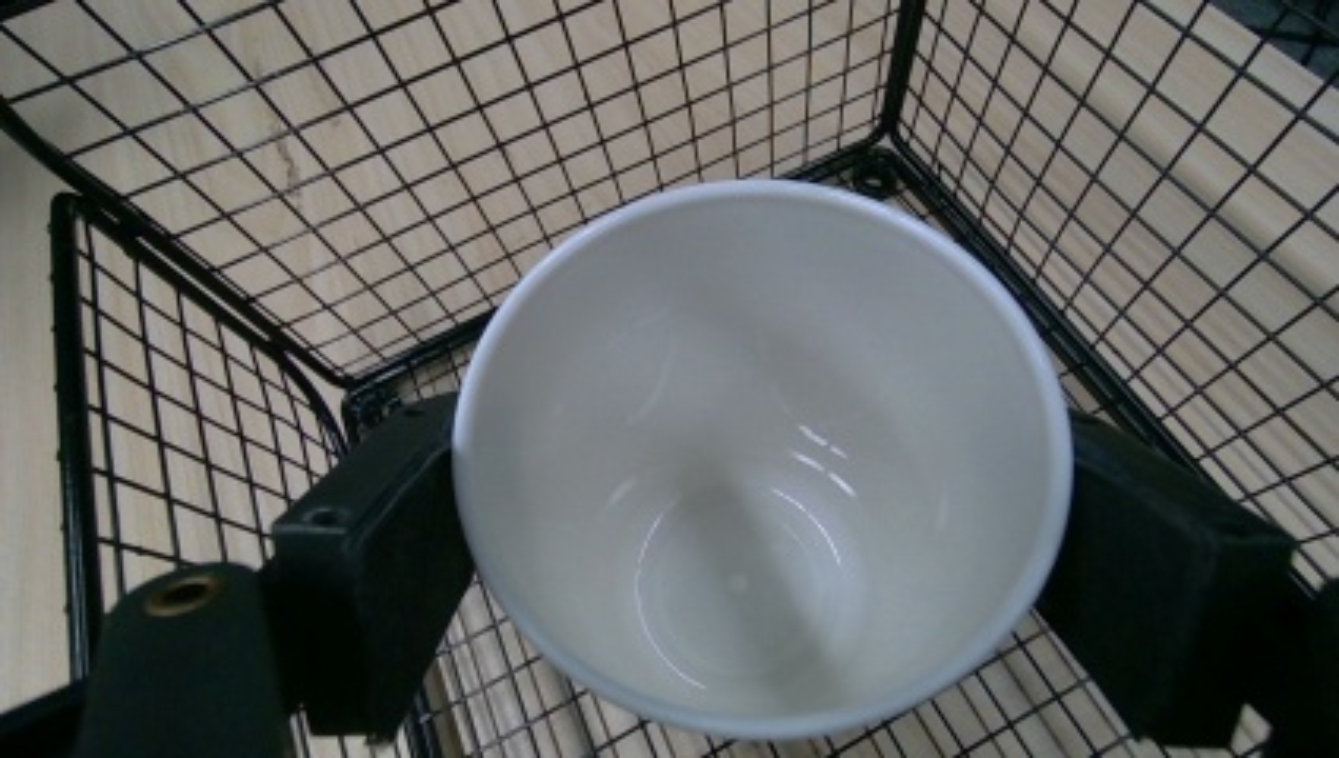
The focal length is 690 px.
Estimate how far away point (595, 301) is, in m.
0.091
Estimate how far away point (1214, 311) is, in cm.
19.5
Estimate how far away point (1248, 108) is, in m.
0.228
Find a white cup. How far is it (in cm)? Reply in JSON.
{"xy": [759, 434], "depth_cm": 12.1}
